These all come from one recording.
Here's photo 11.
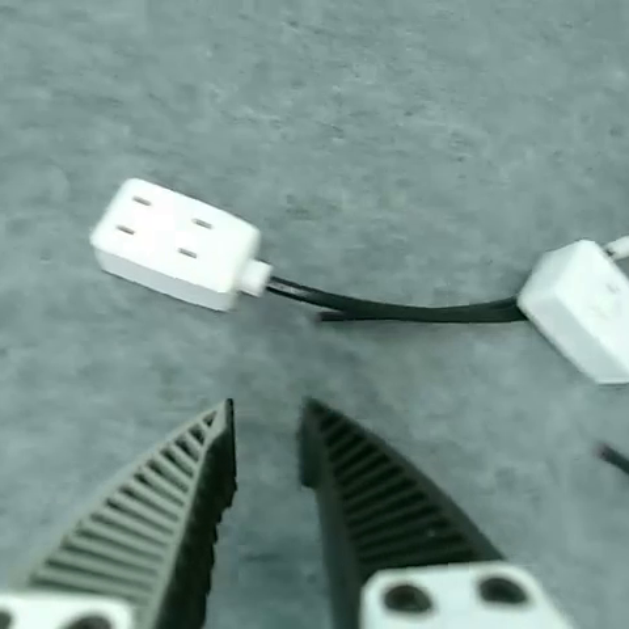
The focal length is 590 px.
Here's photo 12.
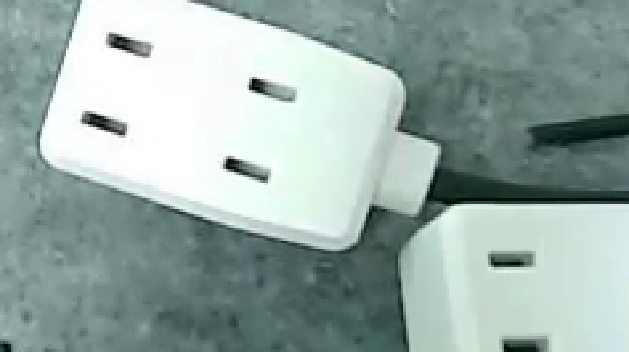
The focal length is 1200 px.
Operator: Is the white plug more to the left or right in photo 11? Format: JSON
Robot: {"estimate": "left"}
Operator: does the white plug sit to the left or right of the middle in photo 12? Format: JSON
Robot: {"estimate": "left"}
